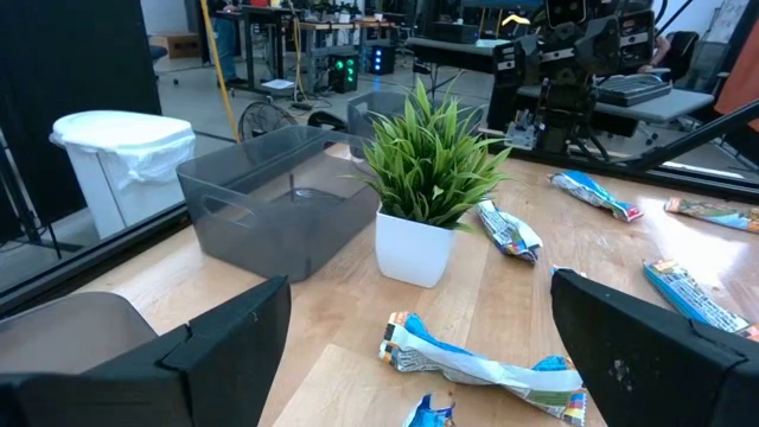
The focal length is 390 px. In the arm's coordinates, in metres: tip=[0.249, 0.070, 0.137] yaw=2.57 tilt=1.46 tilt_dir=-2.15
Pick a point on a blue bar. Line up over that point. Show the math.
Blue bar: at (482, 363)
Where the gripper would land: below the picture
Offset right in the picture ≈ 0.061 m
Offset up in the picture ≈ 0.082 m
Picture right, in the arm's axes = (cos(yaw), sin(yaw)) = (cos(2.57), sin(2.57)) = (-0.841, 0.541)
Picture up, in the arm's axes = (-sin(yaw), cos(yaw)) = (-0.541, -0.841)
Move = offset right * picture right + offset up * picture up = 0.061 * (-0.841, 0.541) + 0.082 * (-0.541, -0.841) = (-0.096, -0.036) m
New position = tip + move = (0.249, 0.070) + (-0.096, -0.036) = (0.153, 0.034) m
Length of the move = sqrt((-0.096)^2 + (-0.036)^2) = 0.103 m
Lined up already (within 0.02 m)? 0.103 >= 0.02, so no
